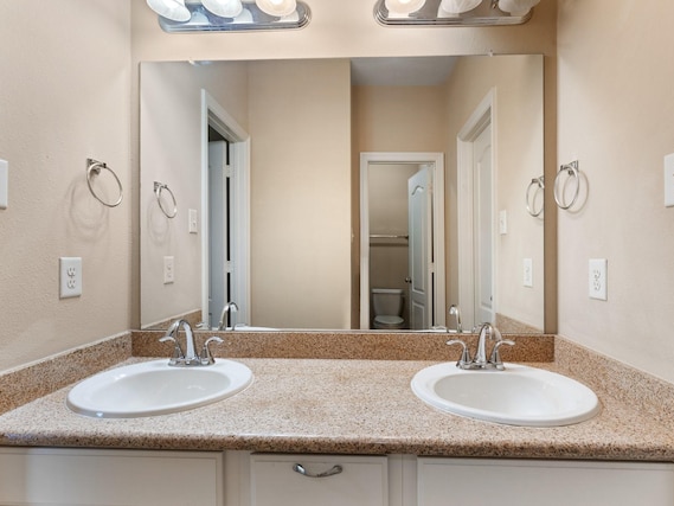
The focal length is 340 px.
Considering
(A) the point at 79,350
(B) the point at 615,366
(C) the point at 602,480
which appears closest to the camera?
(C) the point at 602,480

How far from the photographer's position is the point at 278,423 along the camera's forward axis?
80 cm

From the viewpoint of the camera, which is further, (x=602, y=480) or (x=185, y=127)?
(x=185, y=127)

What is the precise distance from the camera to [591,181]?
3.35 ft

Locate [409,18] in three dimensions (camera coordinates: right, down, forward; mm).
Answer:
(265, -854, 1246)

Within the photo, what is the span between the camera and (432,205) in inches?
52.2

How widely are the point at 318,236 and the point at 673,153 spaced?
3.41 feet

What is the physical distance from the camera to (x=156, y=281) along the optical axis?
136cm

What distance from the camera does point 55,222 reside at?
1016mm

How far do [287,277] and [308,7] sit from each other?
1.02 meters

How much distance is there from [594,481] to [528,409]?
31cm

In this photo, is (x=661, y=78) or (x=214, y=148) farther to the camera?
(x=214, y=148)

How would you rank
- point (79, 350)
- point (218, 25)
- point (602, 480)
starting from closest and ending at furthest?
point (602, 480), point (79, 350), point (218, 25)

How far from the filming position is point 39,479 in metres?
0.81

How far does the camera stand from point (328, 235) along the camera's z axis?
136 centimetres

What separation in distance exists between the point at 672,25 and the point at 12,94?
1556mm

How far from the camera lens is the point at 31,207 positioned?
94 centimetres

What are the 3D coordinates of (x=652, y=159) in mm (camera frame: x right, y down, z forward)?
(743, -220, 782)

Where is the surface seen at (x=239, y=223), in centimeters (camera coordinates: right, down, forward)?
(-38, -12, 138)

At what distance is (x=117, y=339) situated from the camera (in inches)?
49.5

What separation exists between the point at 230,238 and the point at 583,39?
1394mm

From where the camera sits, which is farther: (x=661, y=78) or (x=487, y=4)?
(x=487, y=4)

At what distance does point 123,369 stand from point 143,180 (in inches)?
27.0
